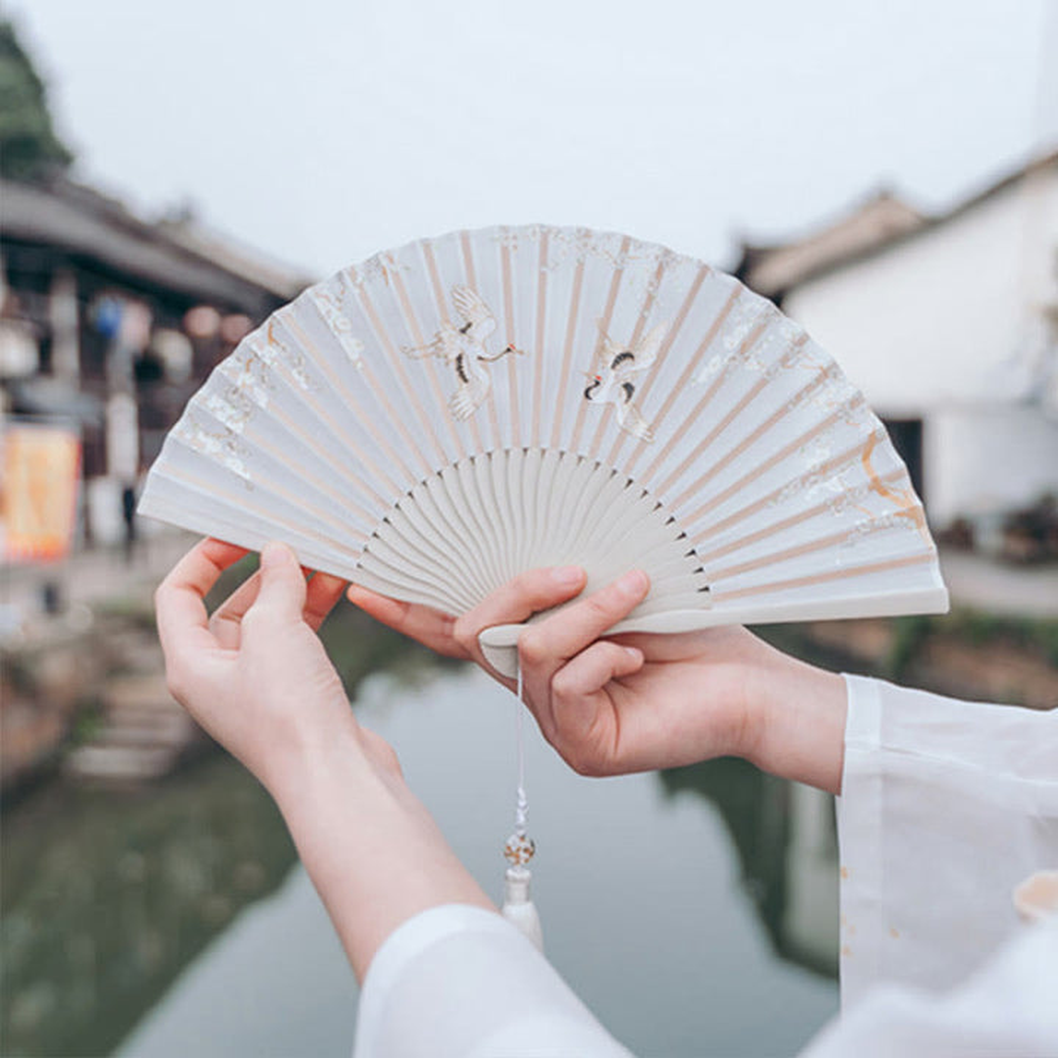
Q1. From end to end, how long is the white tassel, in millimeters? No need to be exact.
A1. 137 mm

